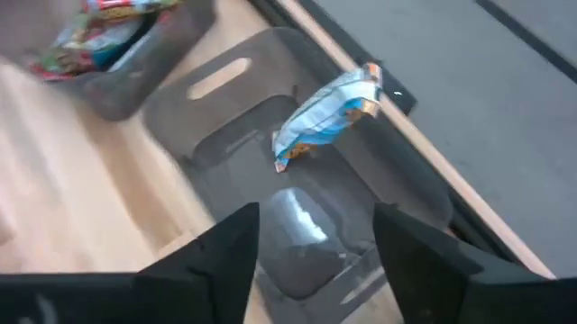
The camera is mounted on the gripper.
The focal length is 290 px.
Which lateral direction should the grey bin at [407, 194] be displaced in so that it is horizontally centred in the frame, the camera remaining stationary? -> Left
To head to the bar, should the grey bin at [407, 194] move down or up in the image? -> Up
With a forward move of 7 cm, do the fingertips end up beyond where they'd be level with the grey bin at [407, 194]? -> No
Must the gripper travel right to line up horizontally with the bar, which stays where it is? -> Yes
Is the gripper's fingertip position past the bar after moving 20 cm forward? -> Yes
